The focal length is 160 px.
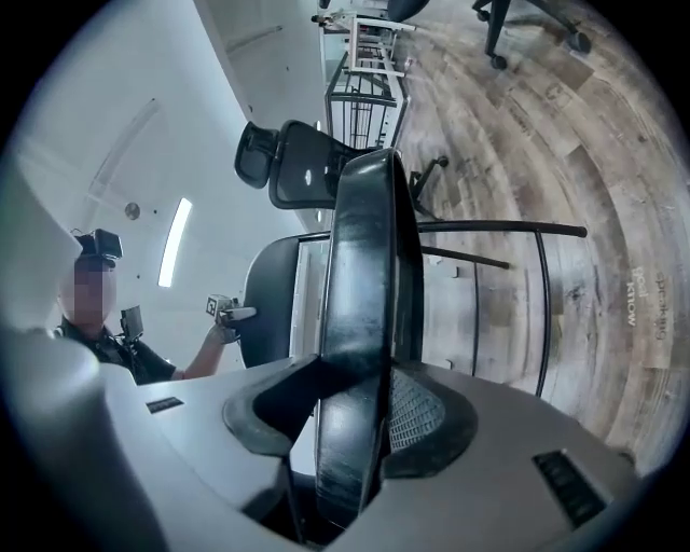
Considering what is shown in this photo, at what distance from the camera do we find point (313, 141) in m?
0.718

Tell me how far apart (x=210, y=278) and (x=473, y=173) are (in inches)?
164.19

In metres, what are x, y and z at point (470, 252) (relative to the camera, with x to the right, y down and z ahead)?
(0.568, -0.108, 0.643)

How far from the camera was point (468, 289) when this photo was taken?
653 mm

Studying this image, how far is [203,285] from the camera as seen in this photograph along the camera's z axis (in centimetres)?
262.9

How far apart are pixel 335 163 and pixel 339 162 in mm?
25

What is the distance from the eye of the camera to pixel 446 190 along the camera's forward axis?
819 mm

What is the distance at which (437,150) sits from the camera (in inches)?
33.90

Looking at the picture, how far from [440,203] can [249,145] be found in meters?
1.122

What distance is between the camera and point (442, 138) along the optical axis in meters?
0.764

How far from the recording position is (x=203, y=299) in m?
2.636

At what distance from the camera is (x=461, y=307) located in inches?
27.14

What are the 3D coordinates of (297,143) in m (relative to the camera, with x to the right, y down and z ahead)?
(-0.261, -0.683, 0.680)

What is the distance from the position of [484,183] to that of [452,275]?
1.461ft

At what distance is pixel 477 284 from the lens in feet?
1.940

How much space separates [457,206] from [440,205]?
201mm

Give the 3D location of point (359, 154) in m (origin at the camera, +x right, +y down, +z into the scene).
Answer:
(0.072, -0.737, 0.848)

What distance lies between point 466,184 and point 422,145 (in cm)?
80.9
